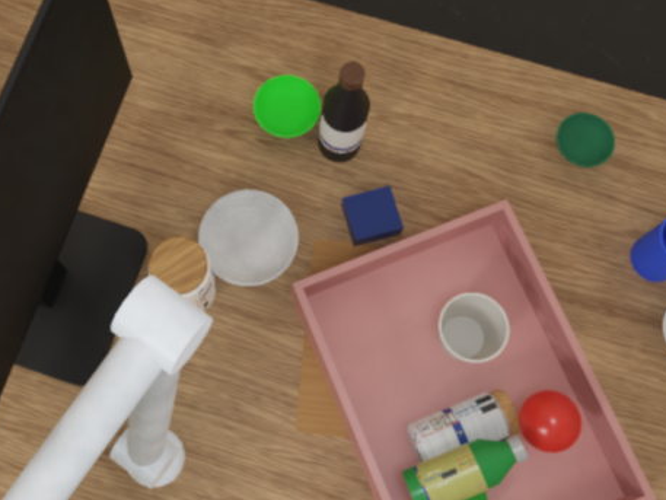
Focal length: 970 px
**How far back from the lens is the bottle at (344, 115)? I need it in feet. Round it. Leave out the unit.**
4

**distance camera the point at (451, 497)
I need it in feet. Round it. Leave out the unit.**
4

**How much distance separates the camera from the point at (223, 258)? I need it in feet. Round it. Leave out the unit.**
4

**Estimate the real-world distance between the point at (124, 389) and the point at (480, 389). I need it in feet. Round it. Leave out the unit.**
2

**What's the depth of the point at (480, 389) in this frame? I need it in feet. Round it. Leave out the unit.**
4

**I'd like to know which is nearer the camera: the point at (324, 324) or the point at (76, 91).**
point at (76, 91)

